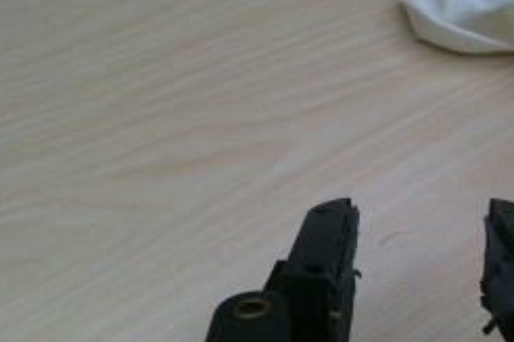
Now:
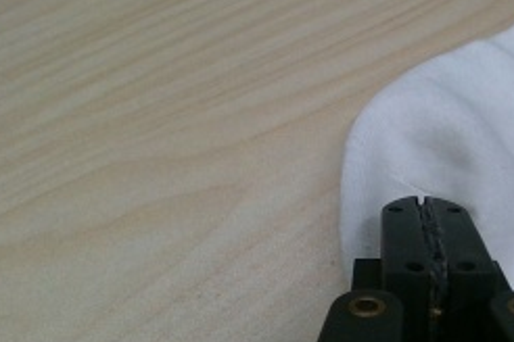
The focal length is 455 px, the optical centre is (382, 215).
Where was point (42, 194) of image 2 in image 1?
[158, 140]
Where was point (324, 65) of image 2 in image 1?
[345, 72]
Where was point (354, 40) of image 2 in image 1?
[366, 57]
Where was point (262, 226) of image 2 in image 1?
[302, 166]
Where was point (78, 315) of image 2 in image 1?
[185, 209]
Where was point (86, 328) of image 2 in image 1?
[191, 216]
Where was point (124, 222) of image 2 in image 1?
[212, 159]
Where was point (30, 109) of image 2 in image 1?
[146, 89]
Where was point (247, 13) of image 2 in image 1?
[292, 37]
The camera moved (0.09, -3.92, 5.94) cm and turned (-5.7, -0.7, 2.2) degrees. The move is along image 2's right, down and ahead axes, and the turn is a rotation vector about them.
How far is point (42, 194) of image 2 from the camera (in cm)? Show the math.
In image 1: (158, 140)
Lens distortion: small
Without the rotation = (158, 140) rotated by (5.7, 0.7, -2.2) degrees = (157, 102)
Parallax in x = 157 - 42 = 115 px
Pixels from centre = 157 - 382 = -225 px
Depth = (focal length * move right - pixels from centre * move ahead) / parallax = (455 * 0.09 - (-225) * 5.94) / 115 = (40.95 - (-1336.5)) / 115 = 1377.45 / 115 = 12.0 cm
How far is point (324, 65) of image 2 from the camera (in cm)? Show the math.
In image 1: (345, 72)
Lens distortion: small
Without the rotation = (345, 72) rotated by (5.7, 0.7, -2.2) degrees = (343, 22)
Parallax in y = 22 - 65 = -43 px
Pixels from centre = 22 - 215 = -193 px
Depth = (focal length * move down - pixels from centre * move ahead) / parallax = (455 * (-3.92) - (-193) * 5.94) / (-43) = (-1783.6 - (-1146.42)) / (-43) = -637.18 / (-43) = 14.8 cm
